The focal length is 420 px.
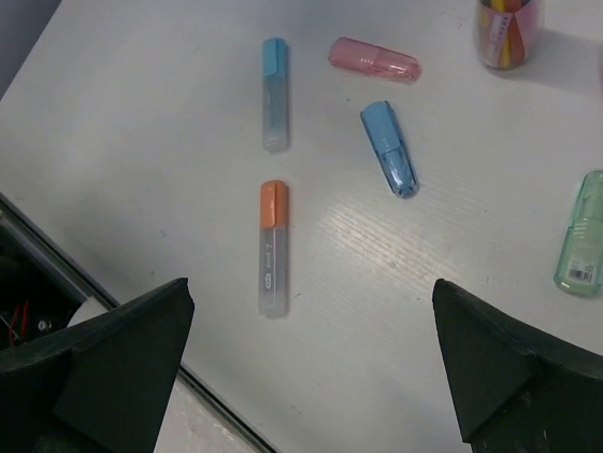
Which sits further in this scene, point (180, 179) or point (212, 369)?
point (180, 179)

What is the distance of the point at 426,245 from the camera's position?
12.49 inches

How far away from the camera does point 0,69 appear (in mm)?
638

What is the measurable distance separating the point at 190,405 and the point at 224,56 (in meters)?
0.350

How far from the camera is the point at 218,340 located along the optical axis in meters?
0.374

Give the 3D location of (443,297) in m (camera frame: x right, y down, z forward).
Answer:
(0.046, 0.023, 0.135)

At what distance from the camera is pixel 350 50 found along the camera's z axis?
1.246 ft

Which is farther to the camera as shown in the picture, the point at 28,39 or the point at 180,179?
the point at 28,39

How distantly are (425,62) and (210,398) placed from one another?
34.3 centimetres

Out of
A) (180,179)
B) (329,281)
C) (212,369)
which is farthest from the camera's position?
(180,179)

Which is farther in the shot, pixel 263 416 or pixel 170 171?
pixel 170 171

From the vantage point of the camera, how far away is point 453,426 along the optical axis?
0.278 meters

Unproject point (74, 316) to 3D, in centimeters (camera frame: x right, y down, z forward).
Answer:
(-23.1, 9.2, 43.9)

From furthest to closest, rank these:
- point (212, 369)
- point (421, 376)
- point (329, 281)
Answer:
1. point (212, 369)
2. point (329, 281)
3. point (421, 376)

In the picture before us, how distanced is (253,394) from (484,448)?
0.276m

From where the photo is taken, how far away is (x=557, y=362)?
74 mm

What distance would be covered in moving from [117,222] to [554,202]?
16.34 inches

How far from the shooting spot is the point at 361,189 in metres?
0.352

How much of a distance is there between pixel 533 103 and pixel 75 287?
465 millimetres

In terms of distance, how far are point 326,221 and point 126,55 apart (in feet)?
1.169

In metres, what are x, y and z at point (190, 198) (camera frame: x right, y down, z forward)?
(-0.110, -0.028, 0.428)

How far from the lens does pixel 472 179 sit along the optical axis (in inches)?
12.42

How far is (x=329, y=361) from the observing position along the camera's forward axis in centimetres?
32.7
